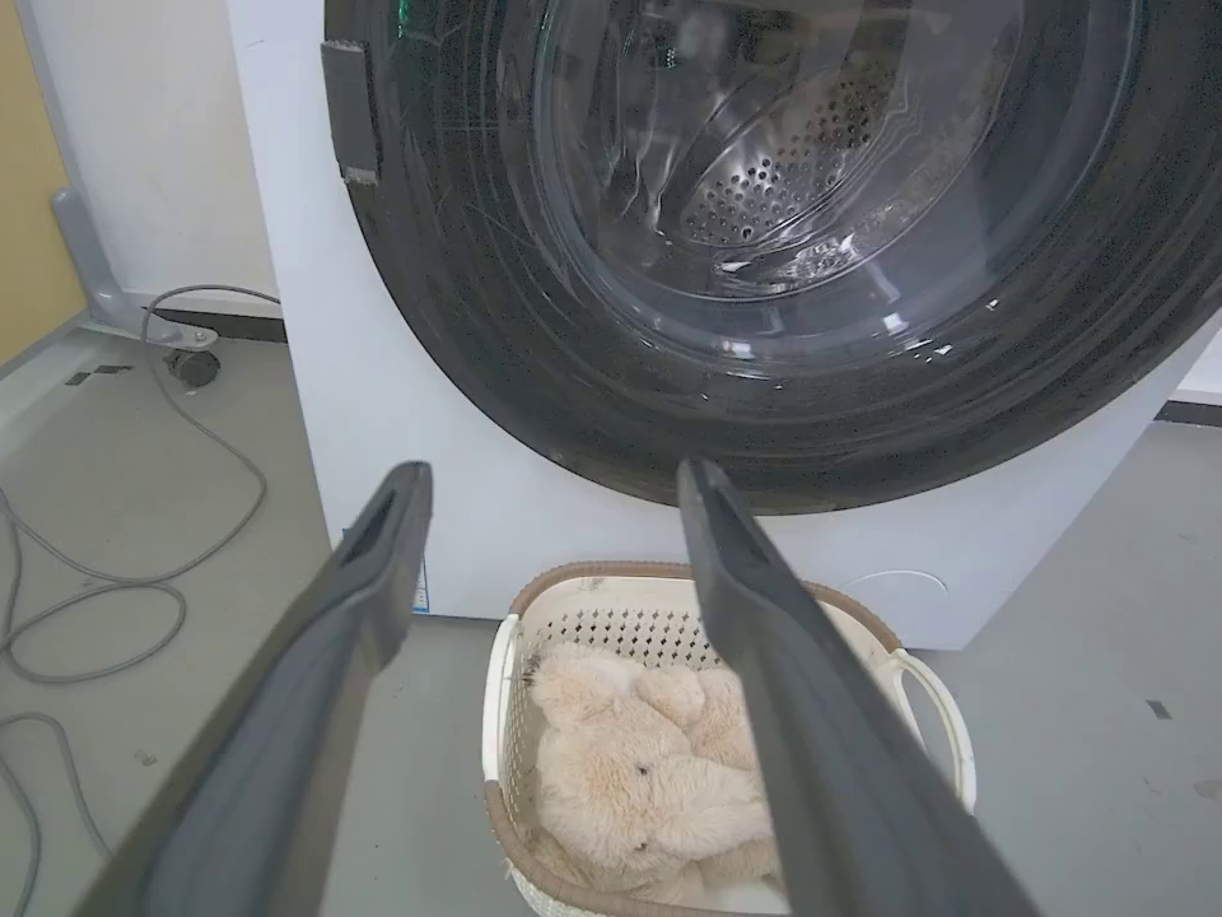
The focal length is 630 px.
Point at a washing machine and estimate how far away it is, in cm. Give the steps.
Position in the image: (835, 243)
Edge pixels: (285, 324), (1214, 324)
Size in the image = 1214 - 285 = 929 px
True size ≈ 55.2 cm
Distance = focal length * true size / size in the image = 630 * 55.2 / 929 = 37.4 cm
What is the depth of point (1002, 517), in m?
0.494
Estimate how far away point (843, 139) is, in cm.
36.7
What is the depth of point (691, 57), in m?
0.341
